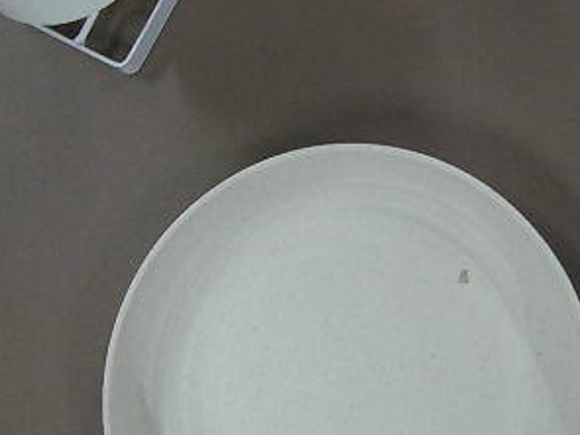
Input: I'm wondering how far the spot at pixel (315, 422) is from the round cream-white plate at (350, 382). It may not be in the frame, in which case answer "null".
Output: Roughly 0.9in
